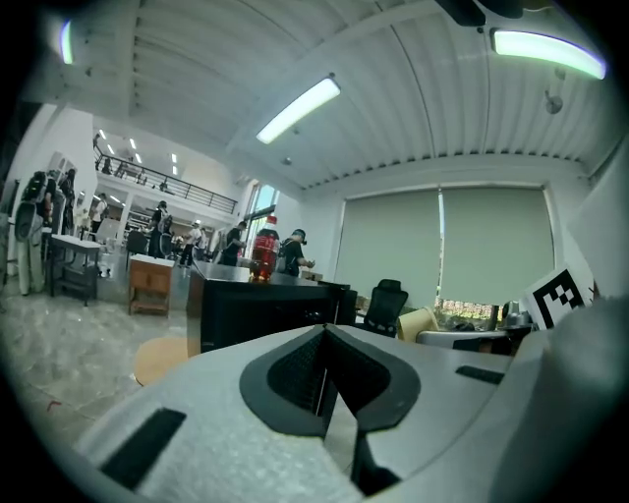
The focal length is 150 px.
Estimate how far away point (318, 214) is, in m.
3.098
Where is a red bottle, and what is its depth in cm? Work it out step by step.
Position in the image: (267, 240)
Edge pixels: (253, 245), (277, 250)
Size in pixels = √((277 - 253)² + (250 - 245)²) = 25 px
Real size ≈ 6.1 cm
Distance = focal length · real size / size in pixels = 150 · 6.1 / 25 = 36.6 cm
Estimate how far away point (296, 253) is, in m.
2.086
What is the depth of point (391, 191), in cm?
227.7
